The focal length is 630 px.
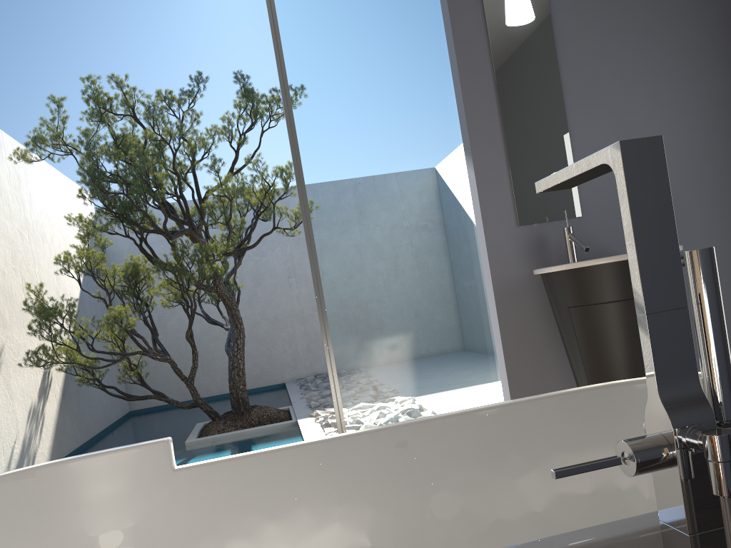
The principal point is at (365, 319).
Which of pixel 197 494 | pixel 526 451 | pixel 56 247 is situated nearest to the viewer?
pixel 197 494

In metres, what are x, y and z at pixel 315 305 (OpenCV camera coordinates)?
(-0.71, -0.20, 9.09)

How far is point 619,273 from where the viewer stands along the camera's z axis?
104 inches

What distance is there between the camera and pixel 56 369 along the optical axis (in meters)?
5.65

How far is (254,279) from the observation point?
895cm

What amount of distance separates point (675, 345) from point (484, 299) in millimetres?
2676

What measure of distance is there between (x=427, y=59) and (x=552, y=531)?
256 centimetres

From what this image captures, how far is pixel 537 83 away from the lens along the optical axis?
10.7ft

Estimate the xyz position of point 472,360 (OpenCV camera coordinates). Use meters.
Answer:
(0.57, 0.22, 3.35)

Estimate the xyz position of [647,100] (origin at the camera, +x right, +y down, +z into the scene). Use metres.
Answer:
(1.51, -1.17, 3.39)

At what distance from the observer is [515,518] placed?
1.60m

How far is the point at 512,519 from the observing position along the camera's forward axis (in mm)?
1597

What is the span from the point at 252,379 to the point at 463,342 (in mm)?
6029

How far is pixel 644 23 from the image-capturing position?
3.38m

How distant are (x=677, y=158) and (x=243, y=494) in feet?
9.97

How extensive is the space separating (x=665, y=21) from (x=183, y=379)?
15.4 feet

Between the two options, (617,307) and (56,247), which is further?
(56,247)

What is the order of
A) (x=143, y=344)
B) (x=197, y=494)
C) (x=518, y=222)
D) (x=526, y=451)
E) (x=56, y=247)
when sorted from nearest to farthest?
1. (x=197, y=494)
2. (x=526, y=451)
3. (x=518, y=222)
4. (x=56, y=247)
5. (x=143, y=344)

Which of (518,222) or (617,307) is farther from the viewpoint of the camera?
(518,222)

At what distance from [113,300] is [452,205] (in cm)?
660

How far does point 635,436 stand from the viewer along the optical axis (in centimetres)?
164

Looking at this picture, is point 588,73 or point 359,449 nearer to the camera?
point 359,449

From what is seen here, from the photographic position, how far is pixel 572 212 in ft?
10.9
